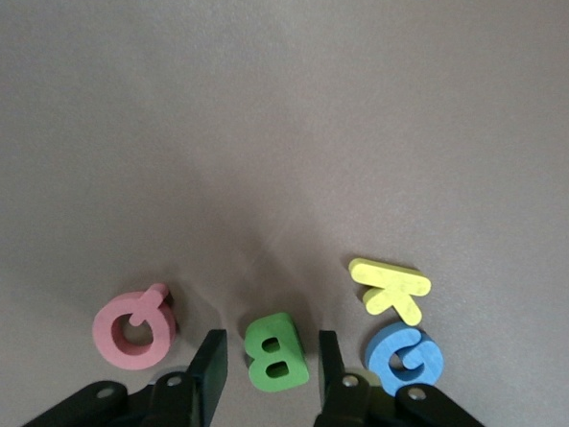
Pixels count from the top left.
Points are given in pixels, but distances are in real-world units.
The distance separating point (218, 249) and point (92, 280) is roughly 5.6 cm.
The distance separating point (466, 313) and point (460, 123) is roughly 8.2 cm.
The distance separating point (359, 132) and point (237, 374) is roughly 11.8 cm.
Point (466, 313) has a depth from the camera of 16.0 cm.
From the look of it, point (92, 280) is 16.0 cm from the camera.
